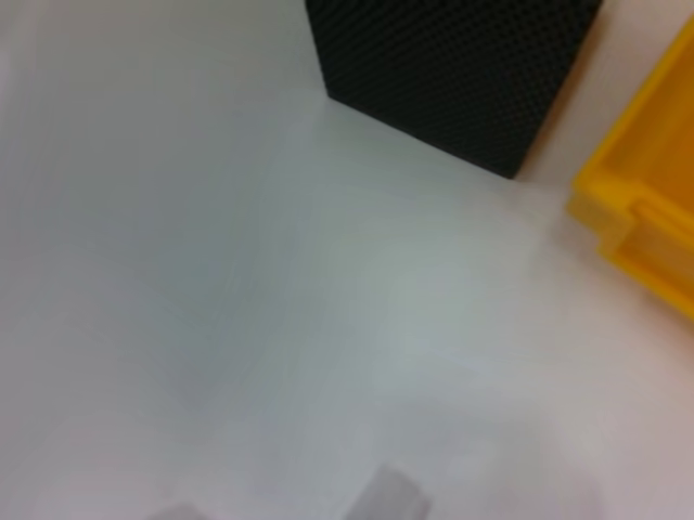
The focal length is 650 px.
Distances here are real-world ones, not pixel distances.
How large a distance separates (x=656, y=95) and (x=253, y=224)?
12.6 centimetres

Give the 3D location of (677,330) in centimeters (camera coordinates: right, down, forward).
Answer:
(9.8, 2.1, 20.2)

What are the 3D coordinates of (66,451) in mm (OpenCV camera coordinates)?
(-91, 60, 209)

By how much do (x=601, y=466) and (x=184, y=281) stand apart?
5.58 inches

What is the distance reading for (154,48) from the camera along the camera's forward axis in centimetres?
23.6

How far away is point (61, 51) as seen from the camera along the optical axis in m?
0.238

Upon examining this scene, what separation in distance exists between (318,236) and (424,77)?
0.065m

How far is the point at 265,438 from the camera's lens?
0.205m

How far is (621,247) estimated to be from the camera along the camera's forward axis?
172 mm

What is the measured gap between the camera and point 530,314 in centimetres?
20.7

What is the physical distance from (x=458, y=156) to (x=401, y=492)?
108mm

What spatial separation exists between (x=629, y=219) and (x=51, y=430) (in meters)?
0.182

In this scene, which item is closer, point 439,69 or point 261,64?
point 439,69

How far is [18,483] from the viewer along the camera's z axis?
20.8 centimetres

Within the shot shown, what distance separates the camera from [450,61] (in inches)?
6.53

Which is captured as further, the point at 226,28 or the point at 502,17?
the point at 226,28

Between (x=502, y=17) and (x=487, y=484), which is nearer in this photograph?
(x=502, y=17)

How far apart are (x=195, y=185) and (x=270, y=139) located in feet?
0.099

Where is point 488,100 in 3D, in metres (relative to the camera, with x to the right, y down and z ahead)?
(0.036, -0.043, 0.175)

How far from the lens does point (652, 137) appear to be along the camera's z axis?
158 millimetres

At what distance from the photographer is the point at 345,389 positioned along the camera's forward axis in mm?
206
